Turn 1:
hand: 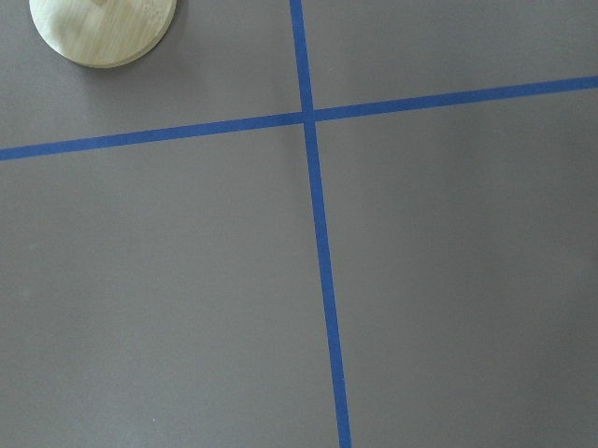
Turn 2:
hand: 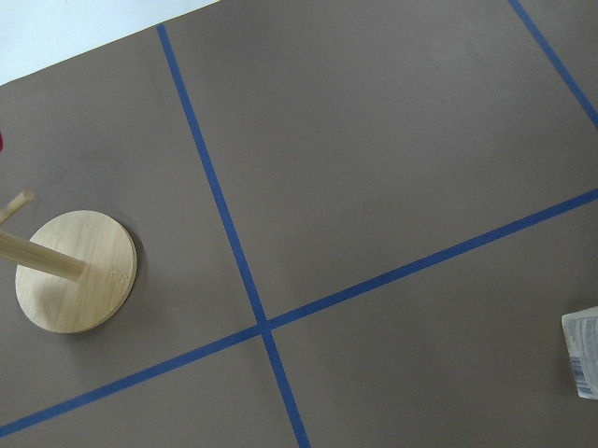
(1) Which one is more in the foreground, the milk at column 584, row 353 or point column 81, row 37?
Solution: The milk at column 584, row 353
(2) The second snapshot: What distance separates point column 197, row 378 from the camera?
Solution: About 416 mm
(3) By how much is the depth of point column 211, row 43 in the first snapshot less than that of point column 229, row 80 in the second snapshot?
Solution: 135 mm
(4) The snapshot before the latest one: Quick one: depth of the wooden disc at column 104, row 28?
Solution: About 367 mm
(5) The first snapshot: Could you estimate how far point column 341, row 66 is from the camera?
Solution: About 369 mm
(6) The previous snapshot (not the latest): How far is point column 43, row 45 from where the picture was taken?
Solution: About 381 mm
